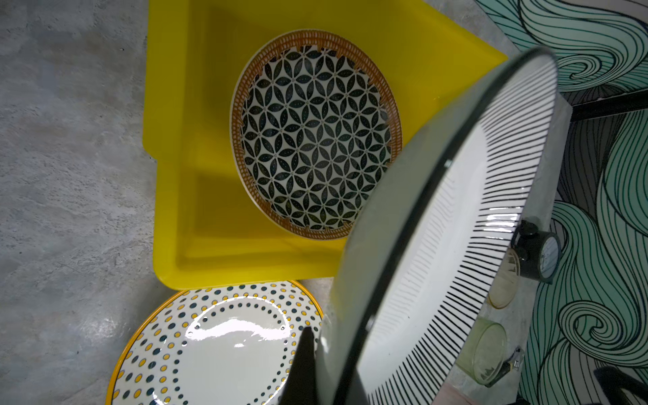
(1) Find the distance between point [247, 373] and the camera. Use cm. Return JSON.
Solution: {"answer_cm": 26.2}
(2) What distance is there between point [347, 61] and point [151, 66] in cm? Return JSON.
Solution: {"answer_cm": 19.3}
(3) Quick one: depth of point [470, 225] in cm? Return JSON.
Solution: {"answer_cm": 17.8}
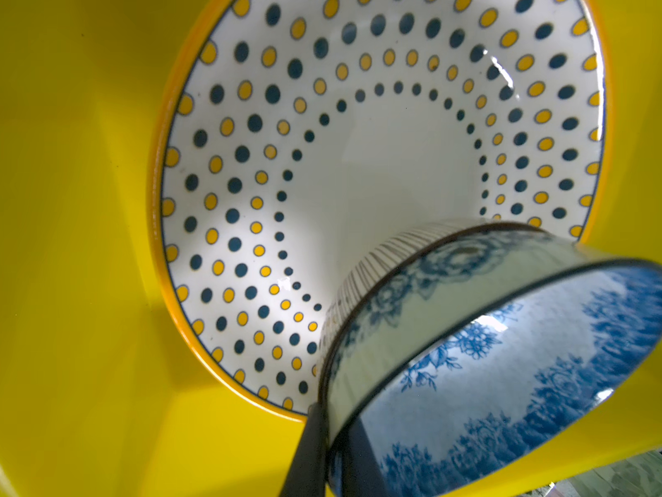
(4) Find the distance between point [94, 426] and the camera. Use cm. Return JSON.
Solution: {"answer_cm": 10.7}
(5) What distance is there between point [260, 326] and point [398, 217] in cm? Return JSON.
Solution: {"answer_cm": 8.7}
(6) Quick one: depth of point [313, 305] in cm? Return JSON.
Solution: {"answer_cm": 15.0}
